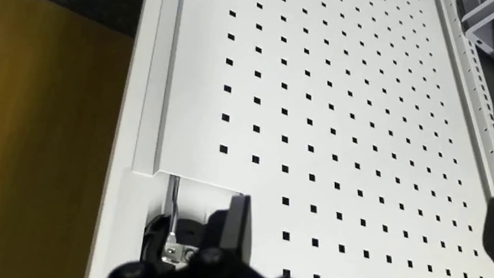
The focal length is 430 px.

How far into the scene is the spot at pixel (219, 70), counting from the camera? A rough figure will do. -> 0.47m.
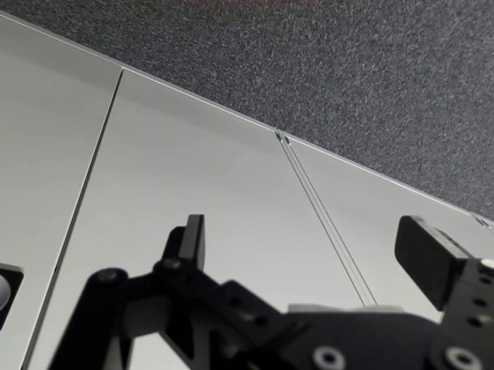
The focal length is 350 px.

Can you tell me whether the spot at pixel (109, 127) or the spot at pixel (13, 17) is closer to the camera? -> The spot at pixel (109, 127).
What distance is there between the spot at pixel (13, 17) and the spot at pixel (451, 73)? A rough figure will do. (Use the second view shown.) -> 1.64m.
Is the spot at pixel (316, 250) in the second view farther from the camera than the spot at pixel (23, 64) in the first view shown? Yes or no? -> No.
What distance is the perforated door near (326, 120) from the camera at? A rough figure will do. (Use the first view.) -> 0.53m.
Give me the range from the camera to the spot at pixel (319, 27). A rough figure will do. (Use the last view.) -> 1.29m.
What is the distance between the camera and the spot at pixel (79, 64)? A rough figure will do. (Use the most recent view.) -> 1.05m.
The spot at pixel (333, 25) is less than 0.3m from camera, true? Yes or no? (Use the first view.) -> No.
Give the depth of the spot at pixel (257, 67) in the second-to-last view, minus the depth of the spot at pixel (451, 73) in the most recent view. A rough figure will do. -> -0.99m.
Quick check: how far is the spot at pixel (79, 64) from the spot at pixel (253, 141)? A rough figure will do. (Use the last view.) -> 0.61m.
